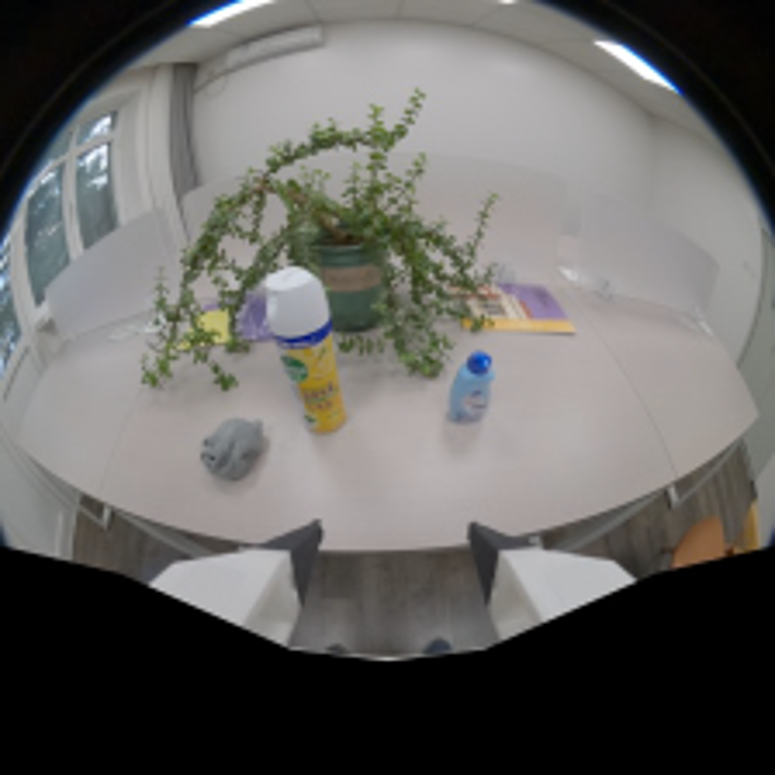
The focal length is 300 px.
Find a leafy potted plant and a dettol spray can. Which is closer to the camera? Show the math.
Leafy potted plant: at (389, 271), depth ≈ 42.7 cm
Dettol spray can: at (295, 306), depth ≈ 25.9 cm
Depths: 25.9 < 42.7
Answer: dettol spray can
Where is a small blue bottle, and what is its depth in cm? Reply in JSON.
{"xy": [468, 396], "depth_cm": 36.2}
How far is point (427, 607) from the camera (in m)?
0.809
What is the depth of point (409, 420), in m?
0.411
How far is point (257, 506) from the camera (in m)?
0.324
